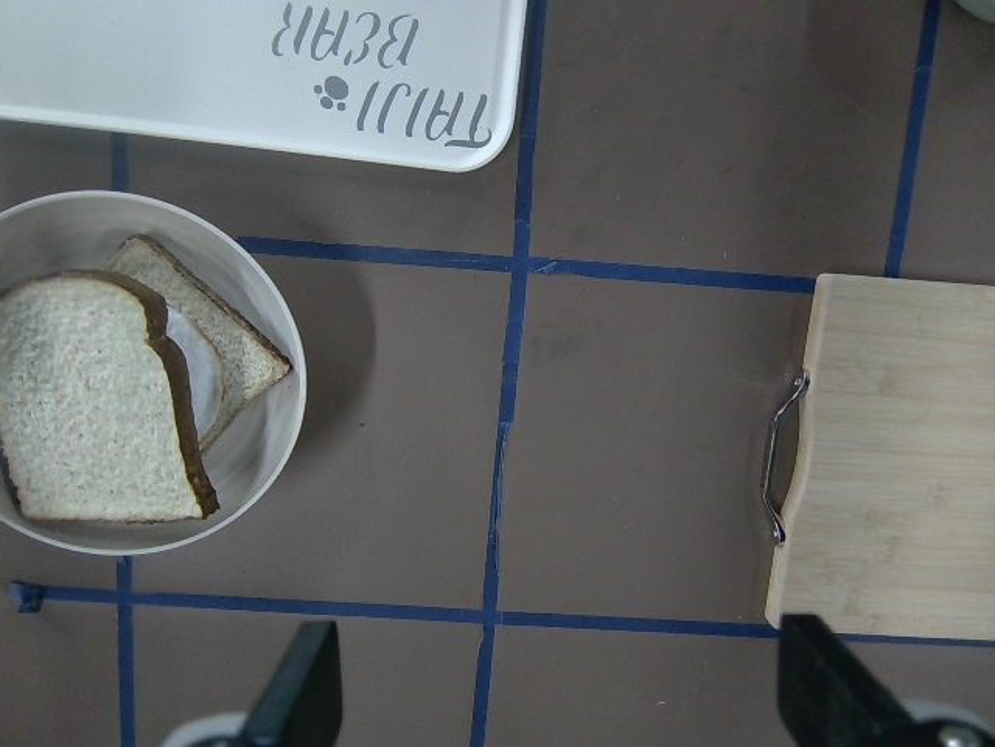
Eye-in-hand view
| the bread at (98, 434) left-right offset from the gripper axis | left by 0.215 meters |
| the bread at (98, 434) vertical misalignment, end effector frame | up by 0.004 meters |
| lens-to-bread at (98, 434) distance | 0.364 meters |
